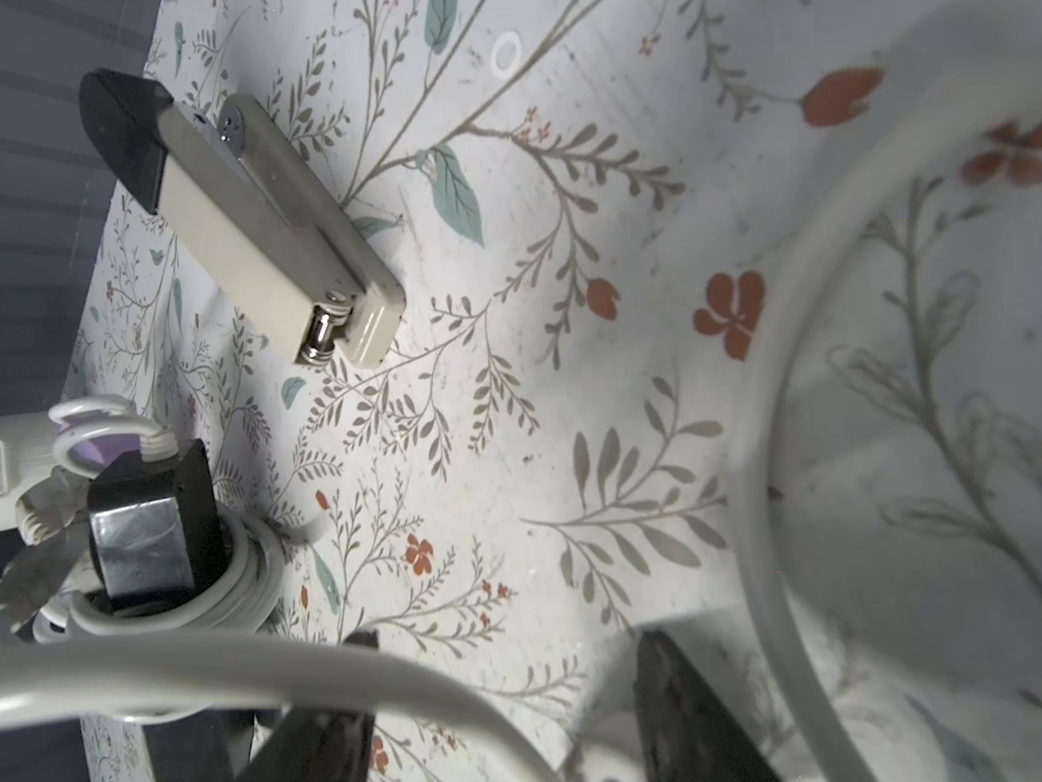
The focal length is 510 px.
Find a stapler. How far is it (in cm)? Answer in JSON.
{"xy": [217, 176], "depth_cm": 17.1}
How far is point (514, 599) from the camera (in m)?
0.149
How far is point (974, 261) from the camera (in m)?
0.080
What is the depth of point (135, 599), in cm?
20.3
